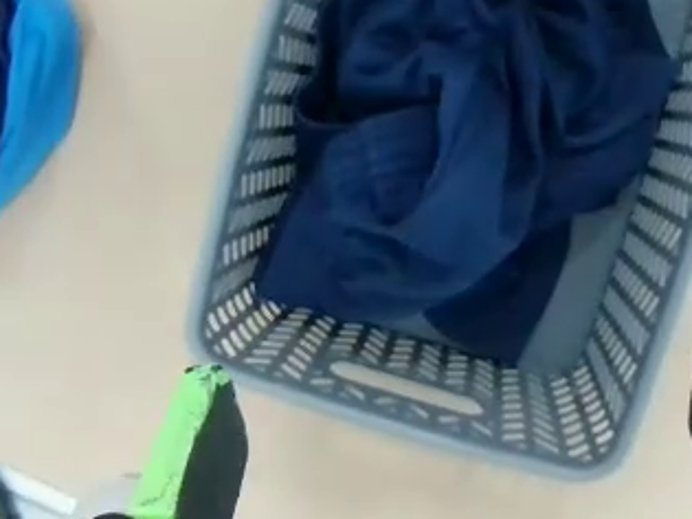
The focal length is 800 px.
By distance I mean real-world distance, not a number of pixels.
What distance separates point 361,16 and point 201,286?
0.16 metres

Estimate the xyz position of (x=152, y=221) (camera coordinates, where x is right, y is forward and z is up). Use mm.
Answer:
(-129, 520, 24)

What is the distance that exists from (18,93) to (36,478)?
0.29 m

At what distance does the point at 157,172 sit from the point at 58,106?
7.9cm

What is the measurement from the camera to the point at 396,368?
46.1cm

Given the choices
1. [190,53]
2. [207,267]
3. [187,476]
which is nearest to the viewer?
[187,476]

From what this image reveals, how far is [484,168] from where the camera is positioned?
1.218 feet

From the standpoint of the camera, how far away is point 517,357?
0.48 metres

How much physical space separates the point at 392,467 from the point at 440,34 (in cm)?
28.1

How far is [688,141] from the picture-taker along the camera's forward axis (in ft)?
1.23

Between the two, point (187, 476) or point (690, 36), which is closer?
point (187, 476)

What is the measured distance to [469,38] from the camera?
1.255ft

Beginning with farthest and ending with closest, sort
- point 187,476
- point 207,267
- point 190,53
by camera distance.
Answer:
point 190,53 > point 207,267 > point 187,476

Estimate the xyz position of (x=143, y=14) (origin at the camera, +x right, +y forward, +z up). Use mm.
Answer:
(-138, 501, 157)

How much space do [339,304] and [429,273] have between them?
0.06 metres

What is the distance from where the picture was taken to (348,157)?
0.38 m

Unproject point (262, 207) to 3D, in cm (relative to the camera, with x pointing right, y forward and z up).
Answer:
(-4.4, 41.6, 2.6)

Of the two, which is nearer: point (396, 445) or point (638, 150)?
point (638, 150)

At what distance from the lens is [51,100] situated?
0.48m

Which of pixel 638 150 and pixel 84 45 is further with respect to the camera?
pixel 84 45

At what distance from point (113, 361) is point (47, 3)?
0.24 m

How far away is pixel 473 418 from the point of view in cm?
42.6

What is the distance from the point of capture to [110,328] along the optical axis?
21.16 inches
